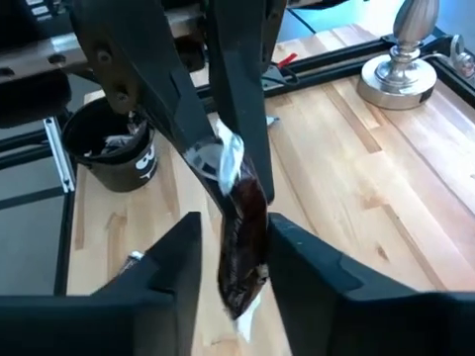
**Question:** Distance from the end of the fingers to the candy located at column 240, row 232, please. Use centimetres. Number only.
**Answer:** 1.5

